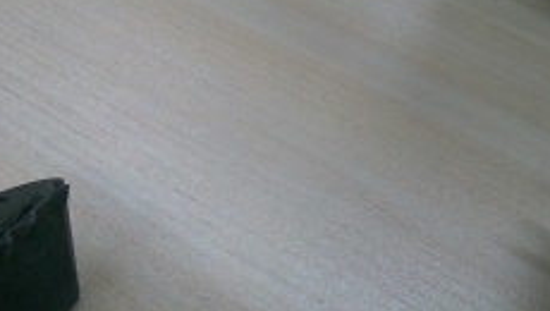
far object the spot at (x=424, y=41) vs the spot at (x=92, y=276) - The spot at (x=424, y=41).
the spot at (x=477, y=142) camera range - 11.3 centimeters.
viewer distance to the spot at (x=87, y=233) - 10.3 centimeters.
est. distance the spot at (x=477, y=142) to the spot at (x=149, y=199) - 7.1 centimeters.
